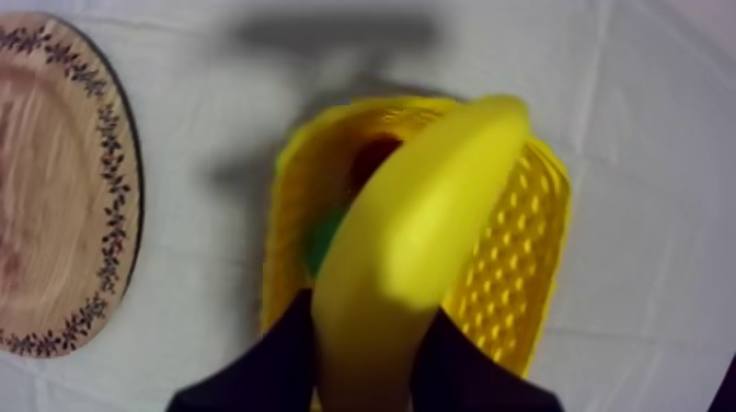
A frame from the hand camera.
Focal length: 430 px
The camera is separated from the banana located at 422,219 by 8.7 centimetres.
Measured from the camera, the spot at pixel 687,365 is 44.6 centimetres away.
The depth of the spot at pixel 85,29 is 25.5 centimetres.
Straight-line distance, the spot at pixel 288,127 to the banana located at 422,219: 23.5 centimetres.
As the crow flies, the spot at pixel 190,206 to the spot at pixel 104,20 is 16.7 centimetres.
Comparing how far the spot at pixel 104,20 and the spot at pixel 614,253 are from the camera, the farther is the spot at pixel 614,253.
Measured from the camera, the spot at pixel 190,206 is 29.8 centimetres away.
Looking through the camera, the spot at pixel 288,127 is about 30.1 centimetres away.
